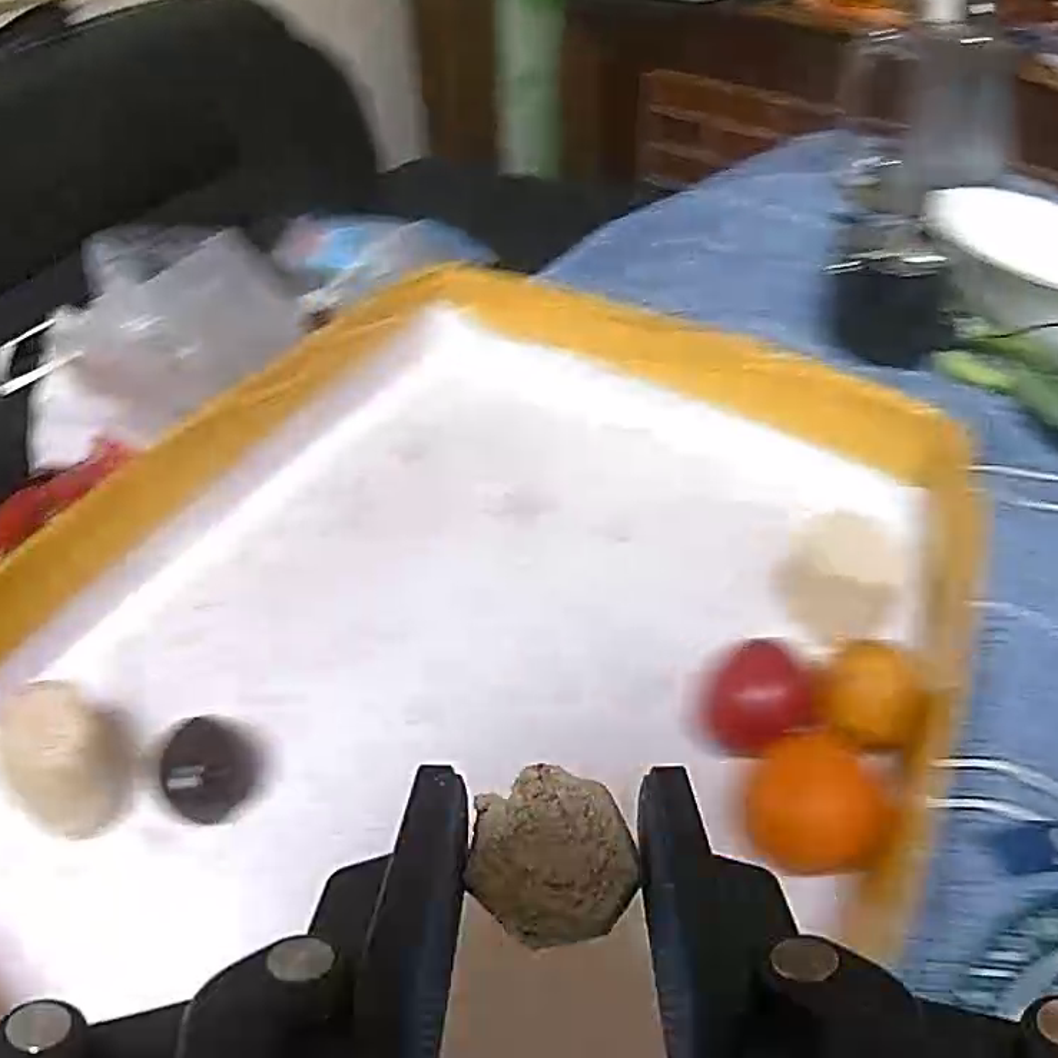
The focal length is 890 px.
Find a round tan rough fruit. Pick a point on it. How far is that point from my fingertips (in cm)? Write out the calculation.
Where the fingertips would meet: pixel (549, 792), depth ~ 13.1 cm
Round tan rough fruit: pixel (556, 858), depth ~ 10.5 cm
Ahead = object depth - fingertip depth = 10.5 - 13.1 = -2.6 cm
Right of the fingertips ~ 0.1 cm
Down from the fingertips ~ 0.2 cm
Distance = sqrt(ahead**2 + right**2 + down**2) = sqrt((-2.6)**2 + 0.1**2 + 0.2**2) = 2.6 cm
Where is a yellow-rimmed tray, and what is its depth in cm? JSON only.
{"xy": [476, 534], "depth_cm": 27.6}
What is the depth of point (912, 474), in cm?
28.8
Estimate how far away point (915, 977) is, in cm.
17.6
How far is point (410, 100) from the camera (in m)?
1.36
